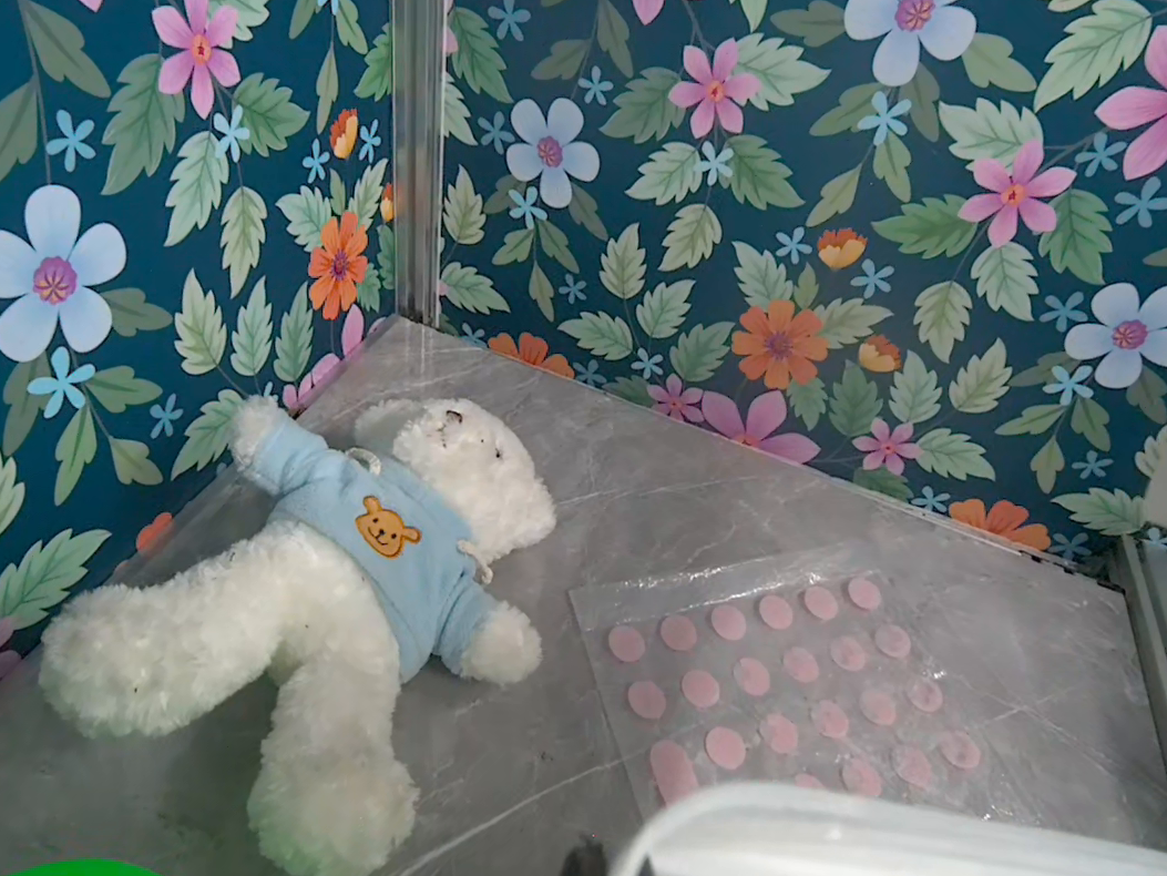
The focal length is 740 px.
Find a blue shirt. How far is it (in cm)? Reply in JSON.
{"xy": [382, 516], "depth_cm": 44.5}
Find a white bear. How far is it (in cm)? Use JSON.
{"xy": [346, 589], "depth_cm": 41.7}
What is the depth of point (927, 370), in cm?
66.3
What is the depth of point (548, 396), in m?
0.69
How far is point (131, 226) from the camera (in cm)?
43.7
